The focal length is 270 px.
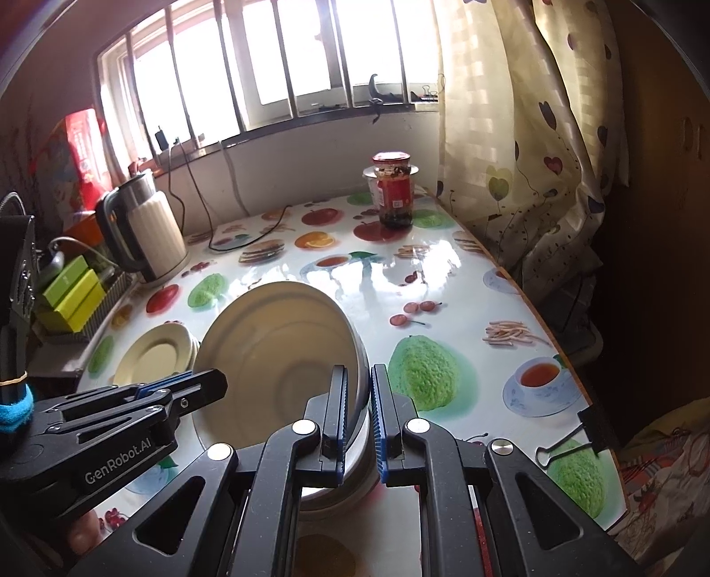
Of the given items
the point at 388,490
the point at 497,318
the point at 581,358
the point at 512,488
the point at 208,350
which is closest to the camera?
the point at 512,488

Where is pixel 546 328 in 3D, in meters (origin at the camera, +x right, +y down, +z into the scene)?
(0.234, 0.033, 0.271)

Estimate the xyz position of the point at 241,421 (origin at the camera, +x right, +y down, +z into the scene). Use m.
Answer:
(-0.071, 0.076, 0.149)

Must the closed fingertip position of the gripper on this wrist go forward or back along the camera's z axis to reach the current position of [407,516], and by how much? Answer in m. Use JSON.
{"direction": "forward", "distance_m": 0.032}

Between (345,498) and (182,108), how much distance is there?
847 mm

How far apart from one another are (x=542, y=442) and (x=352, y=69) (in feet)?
2.76

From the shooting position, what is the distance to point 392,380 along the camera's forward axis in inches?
10.31

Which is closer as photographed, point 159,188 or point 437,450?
point 437,450

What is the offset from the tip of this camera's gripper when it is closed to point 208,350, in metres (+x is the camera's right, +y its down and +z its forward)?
(-0.092, -0.006, 0.021)

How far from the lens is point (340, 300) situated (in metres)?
0.36

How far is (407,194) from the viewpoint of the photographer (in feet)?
1.49

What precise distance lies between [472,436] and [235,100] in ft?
2.59

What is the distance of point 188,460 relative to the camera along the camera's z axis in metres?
0.21

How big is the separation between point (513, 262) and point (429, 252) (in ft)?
0.83

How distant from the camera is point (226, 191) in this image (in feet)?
2.09

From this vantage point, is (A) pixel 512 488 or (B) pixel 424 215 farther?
(B) pixel 424 215

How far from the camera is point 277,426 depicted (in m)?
0.16

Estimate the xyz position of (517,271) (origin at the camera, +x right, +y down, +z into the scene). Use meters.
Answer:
(0.361, -0.065, 0.528)

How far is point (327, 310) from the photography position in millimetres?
146

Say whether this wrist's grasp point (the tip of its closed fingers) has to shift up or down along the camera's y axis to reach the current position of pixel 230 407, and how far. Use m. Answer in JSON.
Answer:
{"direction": "down", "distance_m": 0.030}

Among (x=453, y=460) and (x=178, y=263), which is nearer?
(x=453, y=460)

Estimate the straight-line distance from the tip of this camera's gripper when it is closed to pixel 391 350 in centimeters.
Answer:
16.6

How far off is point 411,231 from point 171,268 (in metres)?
0.50

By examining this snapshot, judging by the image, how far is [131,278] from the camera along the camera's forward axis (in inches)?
21.29

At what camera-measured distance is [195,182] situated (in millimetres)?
603

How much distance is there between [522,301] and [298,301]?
0.964ft

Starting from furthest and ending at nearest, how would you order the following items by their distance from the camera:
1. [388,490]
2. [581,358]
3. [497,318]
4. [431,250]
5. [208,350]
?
1. [581,358]
2. [431,250]
3. [497,318]
4. [388,490]
5. [208,350]
